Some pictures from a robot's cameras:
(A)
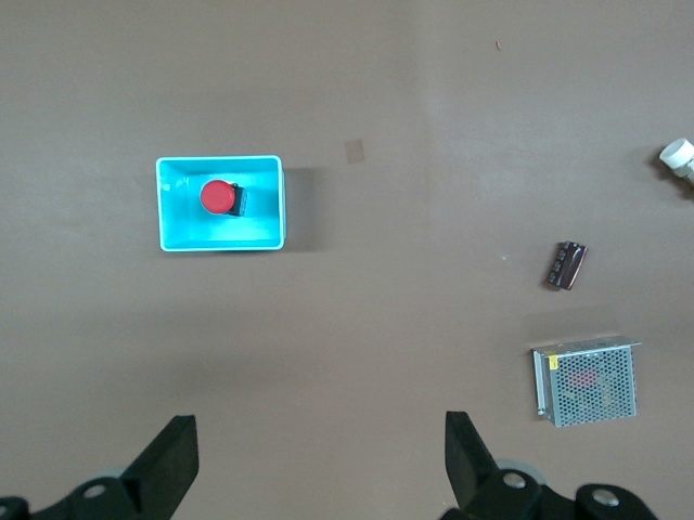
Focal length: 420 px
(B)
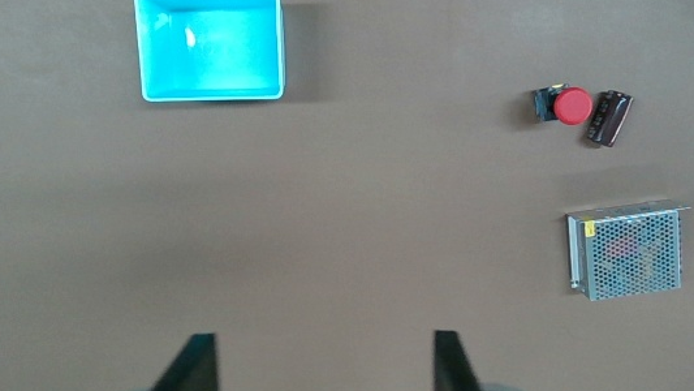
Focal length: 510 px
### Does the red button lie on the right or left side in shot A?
Left

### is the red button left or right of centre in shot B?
Right

